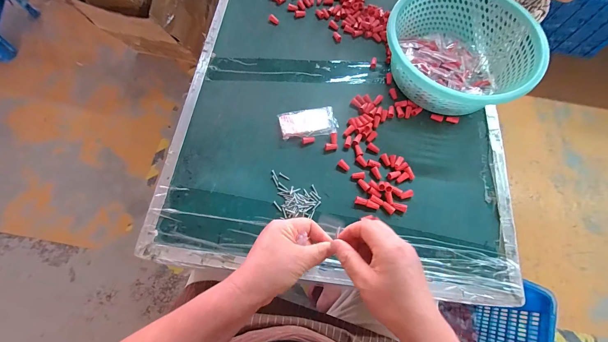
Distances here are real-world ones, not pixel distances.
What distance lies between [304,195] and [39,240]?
1282 mm

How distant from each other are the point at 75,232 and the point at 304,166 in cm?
118.0

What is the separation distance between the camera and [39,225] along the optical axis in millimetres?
1190

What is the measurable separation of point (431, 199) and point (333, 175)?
17.5 centimetres

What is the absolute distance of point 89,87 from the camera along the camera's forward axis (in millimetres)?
1425

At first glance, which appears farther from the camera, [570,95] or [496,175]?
[570,95]

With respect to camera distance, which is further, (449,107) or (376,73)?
(376,73)

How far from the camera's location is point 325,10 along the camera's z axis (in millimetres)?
648

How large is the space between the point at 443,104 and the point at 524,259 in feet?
3.854

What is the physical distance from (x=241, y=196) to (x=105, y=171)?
1122 mm

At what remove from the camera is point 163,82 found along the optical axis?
1.486 m

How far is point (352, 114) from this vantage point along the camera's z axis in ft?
1.789

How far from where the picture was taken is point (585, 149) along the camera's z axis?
1.501m

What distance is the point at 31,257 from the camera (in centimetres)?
110.9

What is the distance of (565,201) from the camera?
4.326ft

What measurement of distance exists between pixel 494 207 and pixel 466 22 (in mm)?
388

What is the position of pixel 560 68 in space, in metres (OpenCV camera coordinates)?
(1.560, -0.621, 1.725)

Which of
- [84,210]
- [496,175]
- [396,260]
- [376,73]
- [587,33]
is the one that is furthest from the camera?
[587,33]

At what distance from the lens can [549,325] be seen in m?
0.812

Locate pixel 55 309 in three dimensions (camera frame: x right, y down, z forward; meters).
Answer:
(-0.939, 0.524, 1.072)

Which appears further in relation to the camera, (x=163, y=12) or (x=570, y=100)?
(x=570, y=100)

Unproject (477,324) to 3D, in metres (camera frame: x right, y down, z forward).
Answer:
(0.660, 0.586, 1.081)

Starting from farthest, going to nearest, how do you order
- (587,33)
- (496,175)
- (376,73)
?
(587,33) > (376,73) > (496,175)
